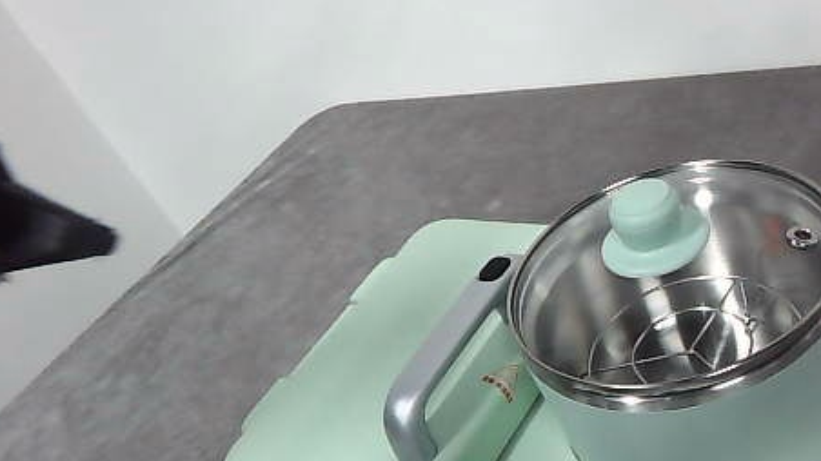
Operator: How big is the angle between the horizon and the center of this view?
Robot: Approximately 30°.
